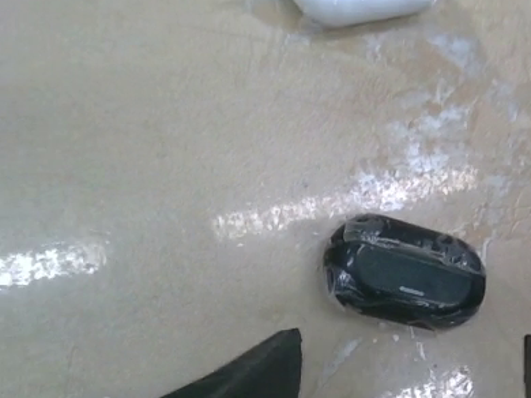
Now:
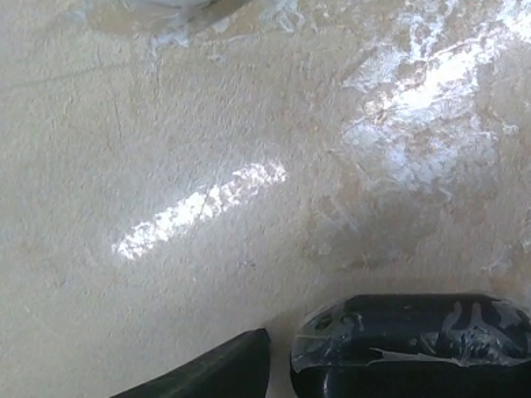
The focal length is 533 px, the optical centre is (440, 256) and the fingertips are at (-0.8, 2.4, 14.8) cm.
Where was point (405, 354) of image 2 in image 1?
[415, 246]
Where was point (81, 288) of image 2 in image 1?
[176, 164]
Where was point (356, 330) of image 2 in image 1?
[385, 227]
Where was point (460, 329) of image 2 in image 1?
[446, 244]
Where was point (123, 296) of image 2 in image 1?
[205, 179]
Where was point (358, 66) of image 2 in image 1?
[404, 93]
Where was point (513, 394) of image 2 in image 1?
[467, 295]
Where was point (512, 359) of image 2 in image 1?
[472, 269]
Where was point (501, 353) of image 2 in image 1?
[467, 264]
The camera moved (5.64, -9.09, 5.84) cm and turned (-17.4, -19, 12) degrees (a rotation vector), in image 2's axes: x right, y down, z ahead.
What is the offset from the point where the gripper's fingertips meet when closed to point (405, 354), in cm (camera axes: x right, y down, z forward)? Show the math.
Match in image 1: (415, 246)
Lens distortion: small
Corrected for the turn = (415, 246) rotated by (17.4, 19, -12) degrees = (580, 60)
Shift in y = 60 − 354 = -294 px
Pixels from centre = 60 − 256 = -196 px
Depth = (focal length × move down − pixels from centre × move ahead) / shift = (533 × (-9.09) − (-196) × 5.84) / (-294) = (-4844.97 − (-1144.64)) / (-294) = -3700.33 / (-294) = 12.6 cm
Right of the camera = (x − centre x) × depth / focal length = (405 − 440) × 12.6 / 533 = -0.8 cm
Down from the camera = (y − centre y) × depth / focal length = (354 − 256) × 12.6 / 533 = 2.3 cm
From the fingertips = (right, down, depth) − fingertips = (-0.8, 2.3, 12.6) − (-0.8, 2.4, 14.8) = (0.0, -0.1, -2.2) cm
If I closed now, would that point be between the fingertips? maybe
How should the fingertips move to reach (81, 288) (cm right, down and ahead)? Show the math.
Match in image 1: (176, 164)
Lens distortion: small
Corrected for the turn = (176, 164) rotated by (17.4, 19, -12) degrees = (329, 43)
Shift in x = 329 − 81 = 248 px
Pixels from centre = 329 − 440 = -111 px
Depth = (focal length × move right − pixels from centre × move ahead) / shift = (533 × 5.64 − (-111) × 5.84) / 248 = (3006.12 − (-648.24)) / 248 = 3654.36 / 248 = 14.7 cm
Right of the camera = (x − centre x) × depth / focal length = (81 − 440) × 14.7 / 533 = -9.9 cm
Down from the camera = (y − centre y) × depth / focal length = (288 − 256) × 14.7 / 533 = 0.9 cm
From the fingertips = (right, down, depth) − fingertips = (-9.9, 0.9, 14.7) − (-0.8, 2.4, 14.8) = (-9.1, -1.5, -0.1) cm
If I closed now, would that point be between the fingertips? no
